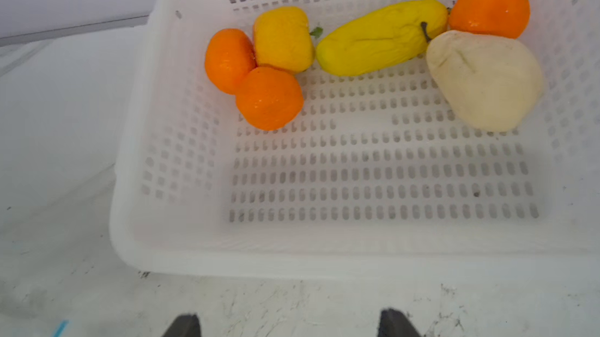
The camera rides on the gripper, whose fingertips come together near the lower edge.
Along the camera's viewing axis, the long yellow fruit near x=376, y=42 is 32.3 cm out.
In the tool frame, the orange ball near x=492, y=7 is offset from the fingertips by 17.4 cm right, 2.9 cm up and 24.3 cm forward.
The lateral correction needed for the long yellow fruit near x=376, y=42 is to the right.
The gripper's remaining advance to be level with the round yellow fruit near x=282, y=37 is 26.6 cm.
